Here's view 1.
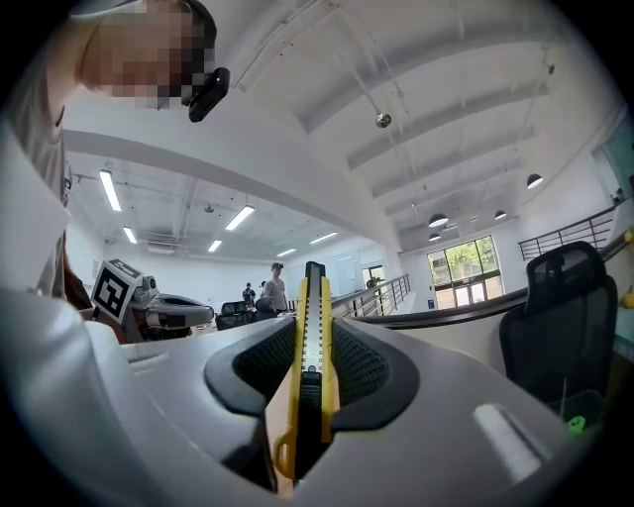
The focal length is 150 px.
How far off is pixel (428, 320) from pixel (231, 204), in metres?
Approximately 4.66m.
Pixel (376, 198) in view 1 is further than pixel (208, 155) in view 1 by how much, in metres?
I'd say 3.35m.
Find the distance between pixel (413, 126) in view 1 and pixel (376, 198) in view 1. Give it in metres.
About 2.30m, straight-line.
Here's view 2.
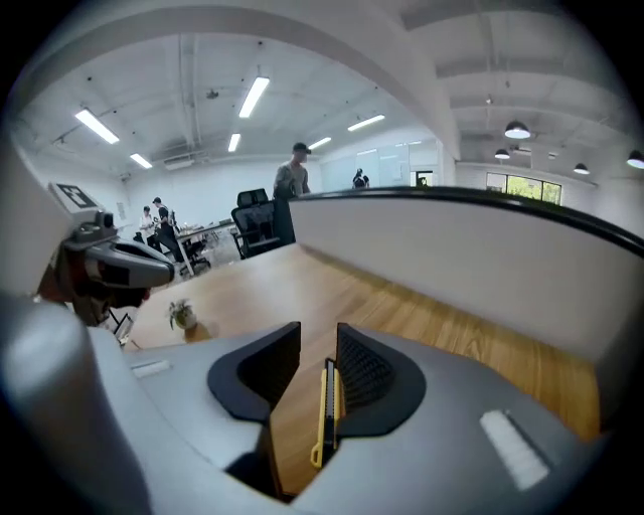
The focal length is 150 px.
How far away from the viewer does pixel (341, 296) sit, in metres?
It's about 0.42m away.
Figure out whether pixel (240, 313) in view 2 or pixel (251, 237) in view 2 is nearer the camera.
It looks like pixel (240, 313) in view 2 is nearer.
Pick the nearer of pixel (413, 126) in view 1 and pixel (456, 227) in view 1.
Pixel (413, 126) in view 1 is in front.
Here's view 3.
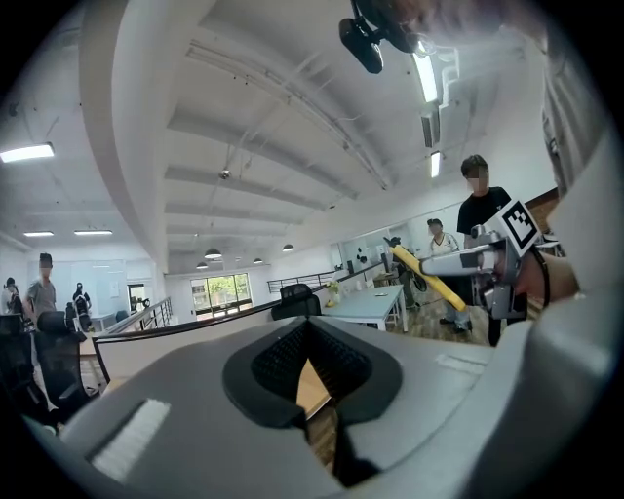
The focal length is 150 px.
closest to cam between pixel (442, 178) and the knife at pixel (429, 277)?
The knife at pixel (429, 277), it seems.
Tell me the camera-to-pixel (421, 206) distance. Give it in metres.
Maybe 4.13m.
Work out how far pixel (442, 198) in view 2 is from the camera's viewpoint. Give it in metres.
Looks like 0.28m.
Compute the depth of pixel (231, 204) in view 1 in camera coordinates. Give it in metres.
Maybe 3.81m.
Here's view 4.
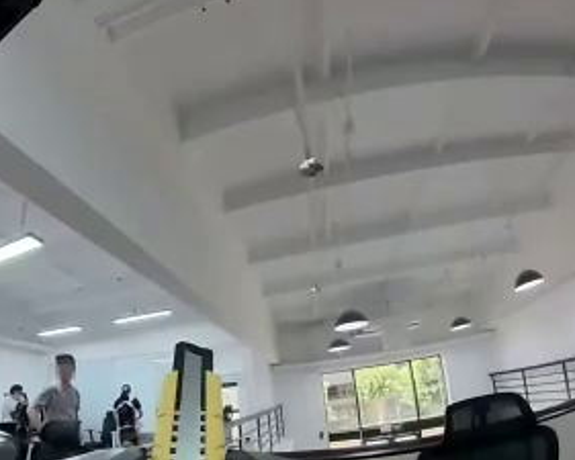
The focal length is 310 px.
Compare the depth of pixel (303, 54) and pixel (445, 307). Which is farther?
Pixel (445, 307), by depth.
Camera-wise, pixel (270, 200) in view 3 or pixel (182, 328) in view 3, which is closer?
Pretty sure it's pixel (182, 328) in view 3.
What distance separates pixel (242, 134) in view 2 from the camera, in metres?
About 4.30m from the camera.
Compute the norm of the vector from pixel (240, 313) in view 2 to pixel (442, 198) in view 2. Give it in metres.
Roughly 0.59m.
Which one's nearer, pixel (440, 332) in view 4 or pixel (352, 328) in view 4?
Pixel (352, 328) in view 4 is closer to the camera.
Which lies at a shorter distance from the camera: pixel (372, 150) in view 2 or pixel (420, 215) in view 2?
That would be pixel (420, 215) in view 2.
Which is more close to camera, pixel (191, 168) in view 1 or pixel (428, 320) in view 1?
The nearer one is pixel (428, 320) in view 1.
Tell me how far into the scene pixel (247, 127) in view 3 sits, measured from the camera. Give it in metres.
The depth is 1.96m.
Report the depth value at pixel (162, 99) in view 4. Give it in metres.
2.61m, roughly.
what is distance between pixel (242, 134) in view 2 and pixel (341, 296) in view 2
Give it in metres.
Roughly 6.61m in a straight line.
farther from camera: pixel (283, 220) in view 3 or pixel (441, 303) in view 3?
Pixel (283, 220) in view 3 lies farther out.
